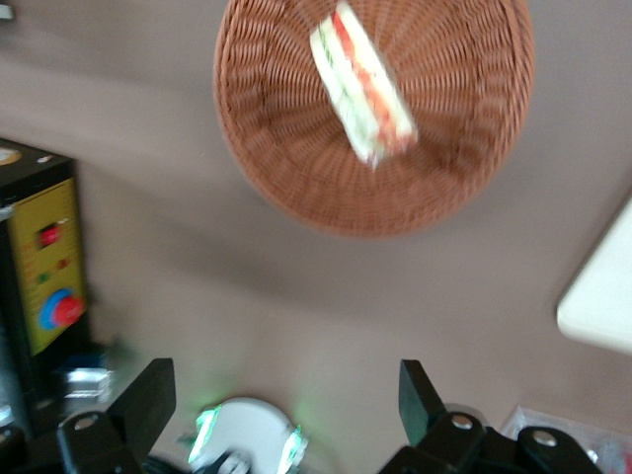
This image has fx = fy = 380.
more remote of the point at (387, 56) and the point at (482, 316)	point at (482, 316)
deeper object, the point at (277, 238) vs the point at (175, 40)	point at (277, 238)
which farther the point at (248, 90) or the point at (399, 348)	point at (399, 348)
sensor-to-point at (288, 182) distance (millimeters)	431
